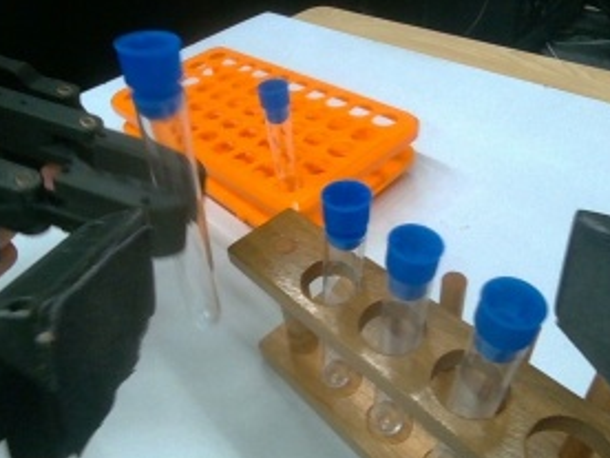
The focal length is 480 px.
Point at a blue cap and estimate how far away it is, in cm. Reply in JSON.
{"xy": [513, 306], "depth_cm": 12.1}
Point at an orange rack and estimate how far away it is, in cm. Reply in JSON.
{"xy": [354, 133], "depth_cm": 32.6}
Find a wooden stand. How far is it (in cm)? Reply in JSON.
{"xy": [513, 443], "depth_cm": 12.8}
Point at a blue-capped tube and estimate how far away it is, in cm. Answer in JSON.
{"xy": [146, 47], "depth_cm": 12.4}
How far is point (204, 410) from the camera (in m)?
0.24
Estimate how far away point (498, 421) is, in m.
0.13
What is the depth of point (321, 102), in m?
0.36
